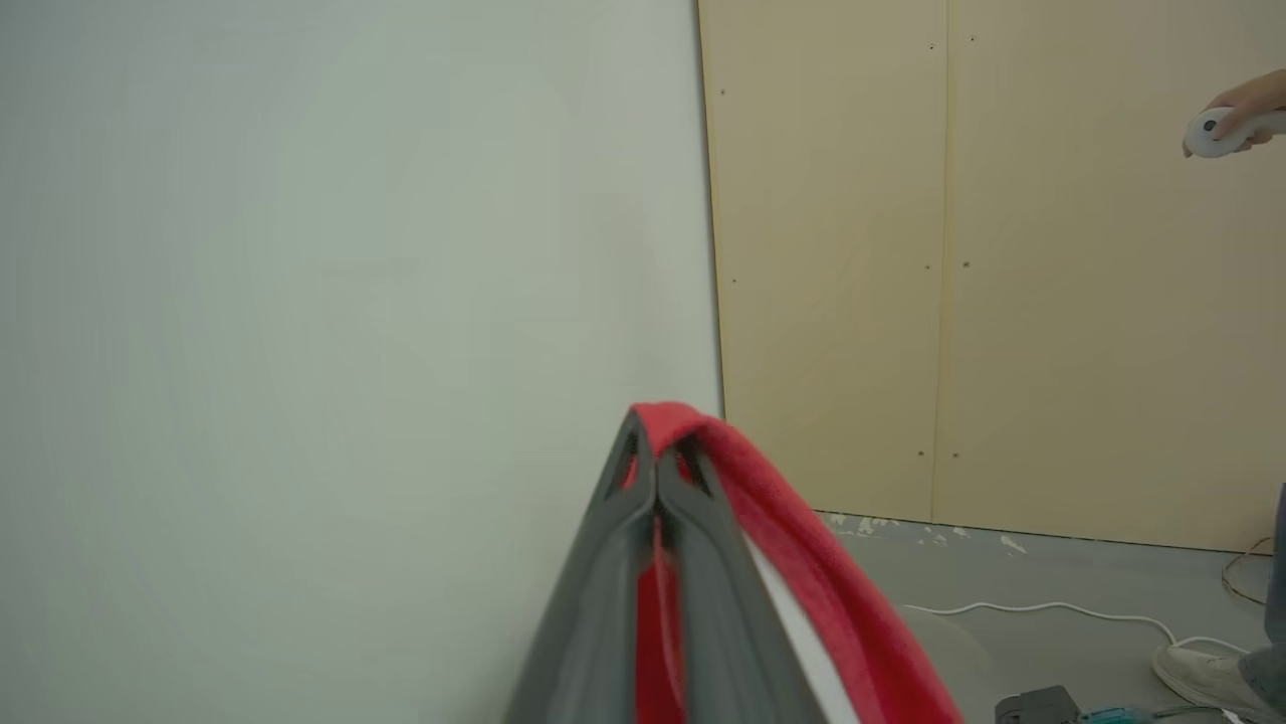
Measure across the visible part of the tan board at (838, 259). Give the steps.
True size ≈ 33.8 cm
Endpoints: (716, 259), (940, 259)
Size in the image = 940 - 716 = 224 px
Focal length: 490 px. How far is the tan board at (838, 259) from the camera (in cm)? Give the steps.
Distance from the camera = focal length · true size / size in the image = 490 · 33.8 / 224 = 73.9 cm
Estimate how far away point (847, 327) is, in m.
0.791
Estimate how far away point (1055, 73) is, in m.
0.603
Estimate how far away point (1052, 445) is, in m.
0.710
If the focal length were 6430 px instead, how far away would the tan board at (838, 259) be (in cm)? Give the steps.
Distance from the camera = focal length · true size / size in the image = 6430 · 33.8 / 224 = 970.2 cm
